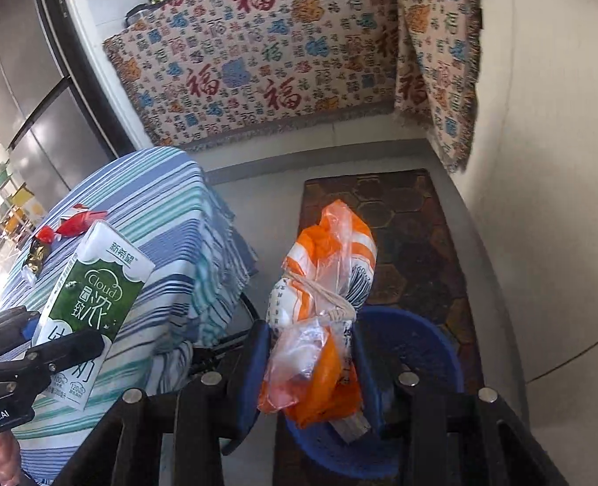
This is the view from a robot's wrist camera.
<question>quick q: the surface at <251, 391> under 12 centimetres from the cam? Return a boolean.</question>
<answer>True</answer>
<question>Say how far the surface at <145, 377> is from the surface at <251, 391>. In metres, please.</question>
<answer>Roughly 0.187 metres.</answer>
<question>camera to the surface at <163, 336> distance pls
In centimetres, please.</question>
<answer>21.5 centimetres, roughly.</answer>
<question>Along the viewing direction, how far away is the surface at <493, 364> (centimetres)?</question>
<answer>Maybe 46.8 centimetres.</answer>
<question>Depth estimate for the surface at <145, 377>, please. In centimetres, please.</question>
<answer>19.2 centimetres.</answer>
